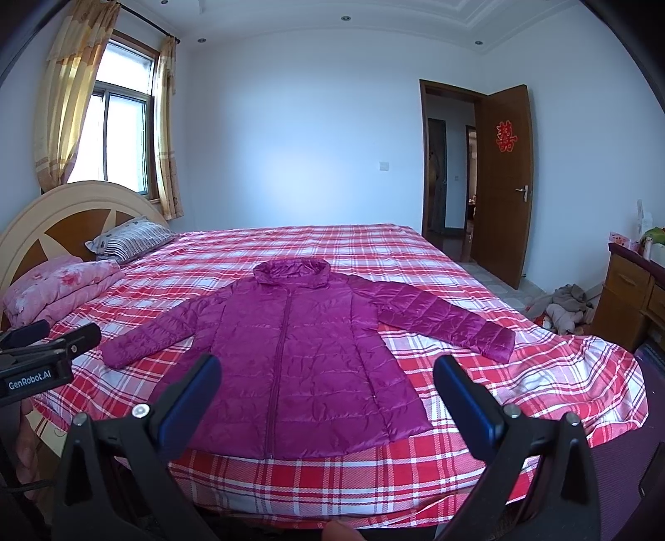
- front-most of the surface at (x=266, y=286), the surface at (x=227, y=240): surface at (x=266, y=286)
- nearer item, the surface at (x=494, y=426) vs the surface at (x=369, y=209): surface at (x=494, y=426)
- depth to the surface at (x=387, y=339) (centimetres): 49.4
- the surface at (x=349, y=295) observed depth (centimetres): 62.8
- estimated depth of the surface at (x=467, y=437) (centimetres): 7.2
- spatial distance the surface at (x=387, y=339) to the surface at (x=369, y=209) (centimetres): 222.9
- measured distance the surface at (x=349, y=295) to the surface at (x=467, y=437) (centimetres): 55.7
